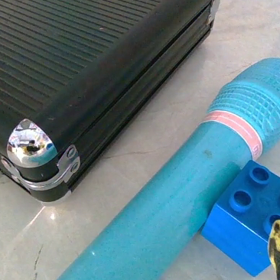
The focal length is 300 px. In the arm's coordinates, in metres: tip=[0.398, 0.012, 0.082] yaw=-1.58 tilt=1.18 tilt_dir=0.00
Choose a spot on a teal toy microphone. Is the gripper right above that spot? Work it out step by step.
Teal toy microphone: at (194, 176)
Going straight down, the gripper lands at: (121, 274)
Gap right in the image ≈ 0.036 m
Gap up in the image ≈ 0.042 m
Image right, in the arm's axes = (cos(yaw), sin(yaw)) = (cos(-1.58), sin(-1.58)) = (-0.009, -1.000)
Image up, in the arm's axes = (-sin(yaw), cos(yaw)) = (1.000, -0.009)
Move = gap right × image right + gap up × image up = 0.036 × (-0.009, -1.000) + 0.042 × (1.000, -0.009) = (0.042, -0.036) m
New position = tip + move = (0.398, 0.012) + (0.042, -0.036) = (0.440, -0.024) m
Distance to move = √(0.042² + (-0.036)²) = 0.055 m
Lined up (within 0.02 m)? 0.055 ≥ 0.02, so no
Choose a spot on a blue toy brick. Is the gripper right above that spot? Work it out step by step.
Blue toy brick: at (260, 211)
Going straight down, the gripper lands at: (121, 274)
Gap right in the image ≈ 0.061 m
Gap up in the image ≈ 0.023 m
Image right, in the arm's axes = (cos(yaw), sin(yaw)) = (cos(-1.58), sin(-1.58)) = (-0.009, -1.000)
Image up, in the arm's axes = (-sin(yaw), cos(yaw)) = (1.000, -0.009)
Move = gap right × image right + gap up × image up = 0.061 × (-0.009, -1.000) + 0.023 × (1.000, -0.009) = (0.022, -0.061) m
New position = tip + move = (0.398, 0.012) + (0.022, -0.061) = (0.420, -0.049) m
Distance to move = √(0.022² + (-0.061)²) = 0.065 m
Lined up (within 0.02 m)? 0.065 ≥ 0.02, so no
